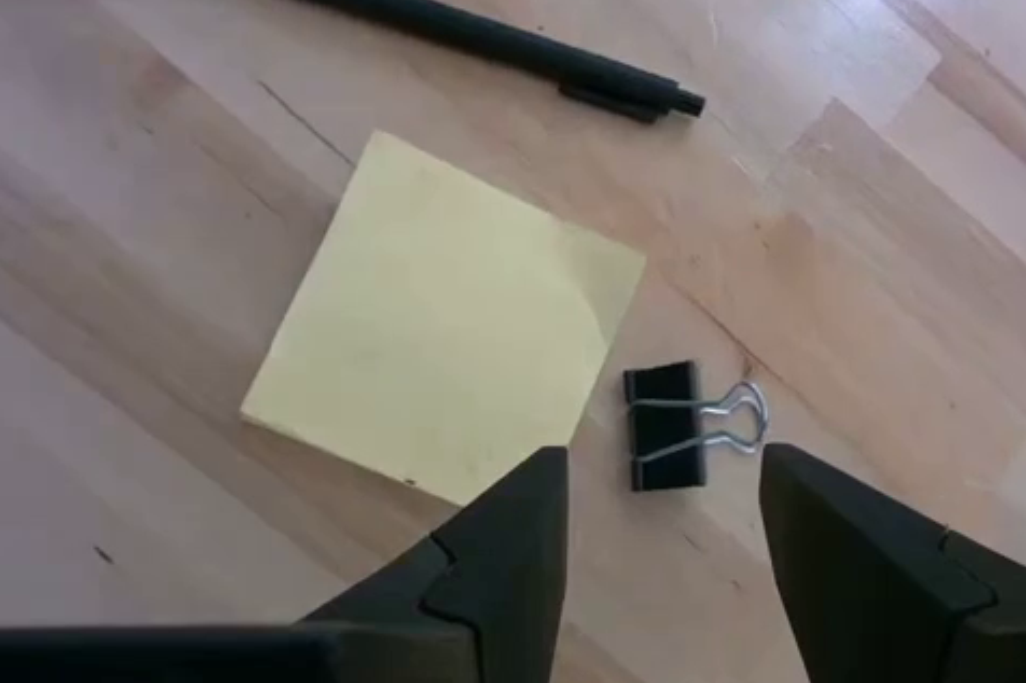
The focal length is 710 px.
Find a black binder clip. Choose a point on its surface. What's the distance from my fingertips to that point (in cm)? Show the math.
Where the fingertips would meet: at (681, 484), depth: about 10.9 cm
Black binder clip: at (667, 410), depth: about 18.5 cm
Forward = object depth - fingertip depth = 18.5 - 10.9 = 7.6 cm
Right of the fingertips: about 0.4 cm
Down from the fingertips: about -0.6 cm
Distance = sqrt(forward^2 + right^2 + down^2) = sqrt(7.6^2 + 0.4^2 + (-0.6)^2) = 7.6 cm
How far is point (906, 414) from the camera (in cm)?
21.0
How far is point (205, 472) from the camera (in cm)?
16.6
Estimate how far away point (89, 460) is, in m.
0.162
